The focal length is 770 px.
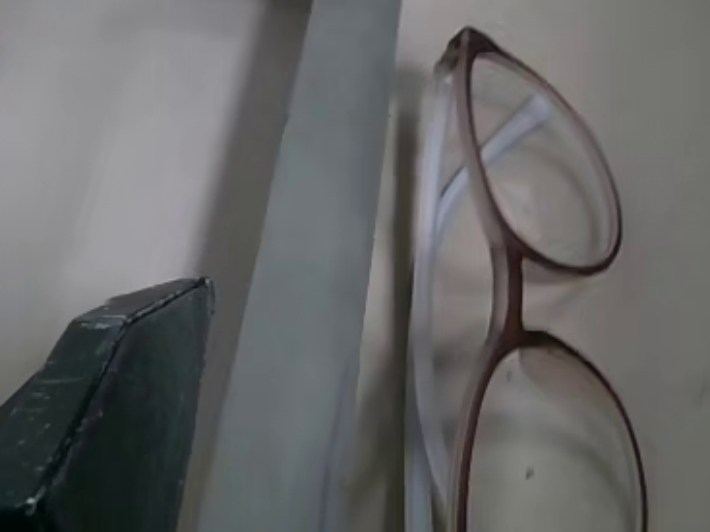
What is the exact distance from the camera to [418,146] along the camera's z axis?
156 mm

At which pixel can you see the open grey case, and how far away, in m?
[64,227], 0.155 m

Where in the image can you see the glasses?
(519,384)

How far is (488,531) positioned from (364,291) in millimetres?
45

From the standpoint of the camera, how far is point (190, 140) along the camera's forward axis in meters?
0.165

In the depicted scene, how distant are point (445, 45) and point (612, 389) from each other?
0.082 metres

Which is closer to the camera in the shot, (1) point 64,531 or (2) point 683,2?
(1) point 64,531

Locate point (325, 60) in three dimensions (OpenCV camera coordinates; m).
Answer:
(-0.005, -0.039, 0.143)

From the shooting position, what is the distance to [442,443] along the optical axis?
0.129m

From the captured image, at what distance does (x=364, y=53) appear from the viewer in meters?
0.146

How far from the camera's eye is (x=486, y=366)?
138 millimetres

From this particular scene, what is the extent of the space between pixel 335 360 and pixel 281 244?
2.1 centimetres

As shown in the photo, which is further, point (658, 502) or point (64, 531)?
point (658, 502)

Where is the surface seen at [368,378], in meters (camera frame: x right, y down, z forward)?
(0.002, 0.019, 0.135)

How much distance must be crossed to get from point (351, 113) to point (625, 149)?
0.211 ft

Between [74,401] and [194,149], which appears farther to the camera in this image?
[194,149]

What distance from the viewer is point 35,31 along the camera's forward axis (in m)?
0.169

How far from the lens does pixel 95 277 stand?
15.2cm

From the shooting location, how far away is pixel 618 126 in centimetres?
16.5
